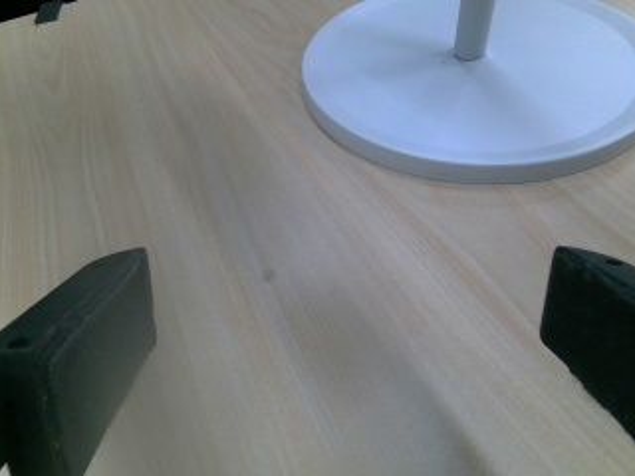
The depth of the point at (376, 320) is 171 mm.
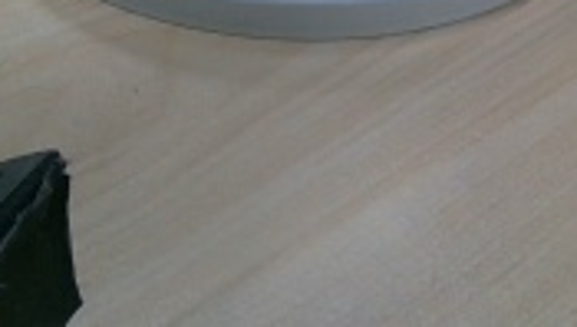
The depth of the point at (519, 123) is 161 mm.
